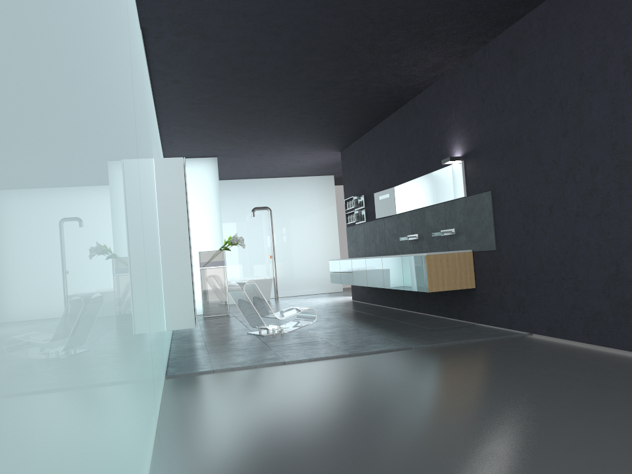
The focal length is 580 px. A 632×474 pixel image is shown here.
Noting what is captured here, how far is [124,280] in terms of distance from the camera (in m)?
2.69

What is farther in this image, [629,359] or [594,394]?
[629,359]

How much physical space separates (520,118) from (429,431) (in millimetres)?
4683

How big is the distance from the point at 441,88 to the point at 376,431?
6614 mm

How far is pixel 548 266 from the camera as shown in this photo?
6698 millimetres

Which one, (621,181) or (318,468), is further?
(621,181)

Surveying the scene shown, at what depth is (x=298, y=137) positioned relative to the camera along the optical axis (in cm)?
1257

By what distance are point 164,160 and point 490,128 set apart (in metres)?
4.31

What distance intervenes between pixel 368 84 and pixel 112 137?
6.98 meters

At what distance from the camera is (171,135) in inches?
452

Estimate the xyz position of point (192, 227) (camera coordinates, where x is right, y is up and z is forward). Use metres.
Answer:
(-2.95, 0.23, 13.84)

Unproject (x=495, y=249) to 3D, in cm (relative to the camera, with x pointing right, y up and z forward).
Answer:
(241, -17, 777)

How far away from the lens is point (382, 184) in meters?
11.9

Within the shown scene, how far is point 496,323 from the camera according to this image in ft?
25.9

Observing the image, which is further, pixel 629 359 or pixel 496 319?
pixel 496 319

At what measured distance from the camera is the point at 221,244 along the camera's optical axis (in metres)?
14.0

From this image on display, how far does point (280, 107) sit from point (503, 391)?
22.4 ft

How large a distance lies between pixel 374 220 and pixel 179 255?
592 centimetres

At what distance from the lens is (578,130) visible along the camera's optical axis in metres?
6.06

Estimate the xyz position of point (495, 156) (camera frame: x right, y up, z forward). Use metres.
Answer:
(2.37, 1.07, 7.66)

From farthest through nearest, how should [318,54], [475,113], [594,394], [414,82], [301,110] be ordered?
[301,110]
[414,82]
[475,113]
[318,54]
[594,394]

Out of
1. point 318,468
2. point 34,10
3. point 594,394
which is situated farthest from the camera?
point 594,394

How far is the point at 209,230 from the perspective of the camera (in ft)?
45.7
